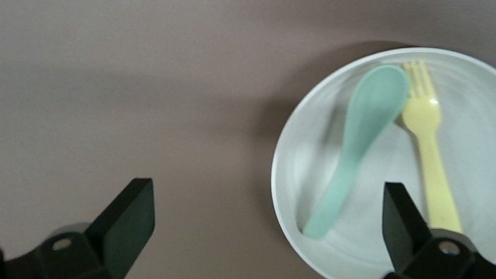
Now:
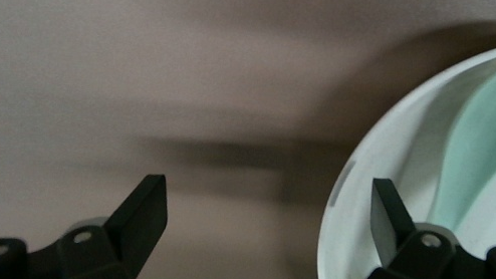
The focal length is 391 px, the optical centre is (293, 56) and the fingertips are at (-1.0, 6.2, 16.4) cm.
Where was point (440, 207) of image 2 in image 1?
[345, 156]
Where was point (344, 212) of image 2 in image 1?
[287, 160]
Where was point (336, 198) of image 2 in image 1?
[281, 146]
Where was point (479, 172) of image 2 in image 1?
[369, 133]
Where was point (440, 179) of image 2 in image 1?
[343, 138]
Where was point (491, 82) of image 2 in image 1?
[364, 78]
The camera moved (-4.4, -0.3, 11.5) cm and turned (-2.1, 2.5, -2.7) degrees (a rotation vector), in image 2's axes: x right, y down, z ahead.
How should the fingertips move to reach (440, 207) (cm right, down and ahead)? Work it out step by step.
Match in image 1: (345, 156)
Lens distortion: small
Corrected for the turn = (345, 156) rotated by (2.1, -2.5, 2.7) degrees = (323, 142)
Parallax in x = 323 - 440 = -117 px
Pixels from centre = 323 - 293 = 30 px
Depth = (focal length * move right - pixels from centre * move ahead) / parallax = (391 * (-4.4) - 30 * 11.5) / (-117) = (-1720.4 - 345) / (-117) = -2065.4 / (-117) = 17.7 cm
Right of the camera = (x - centre x) * depth / focal length = (440 - 293) * 17.7 / 391 = 6.7 cm
Down from the camera = (y - centre y) * depth / focal length = (207 - 56) * 17.7 / 391 = 6.8 cm
Offset = (right, down, depth) - fingertips = (6.7, 6.8, 17.7) - (-1.0, 6.2, 16.4) = (7.7, 0.6, 1.3) cm
Between the fingers? no
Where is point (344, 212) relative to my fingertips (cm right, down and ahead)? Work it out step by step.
Match in image 1: (287, 160)
Lens distortion: small
Corrected for the turn = (287, 160) rotated by (2.1, -2.5, 2.7) degrees = (266, 144)
Parallax in x = 266 - 344 = -78 px
Pixels from centre = 266 - 293 = -27 px
Depth = (focal length * move right - pixels from centre * move ahead) / parallax = (391 * (-4.4) - (-27) * 11.5) / (-78) = (-1720.4 - (-310.5)) / (-78) = -1409.9 / (-78) = 18.1 cm
Right of the camera = (x - centre x) * depth / focal length = (344 - 293) * 18.1 / 391 = 2.4 cm
Down from the camera = (y - centre y) * depth / focal length = (212 - 56) * 18.1 / 391 = 7.2 cm
Offset = (right, down, depth) - fingertips = (2.4, 7.2, 18.1) - (-1.0, 6.2, 16.4) = (3.4, 1.0, 1.7) cm
Between the fingers? no
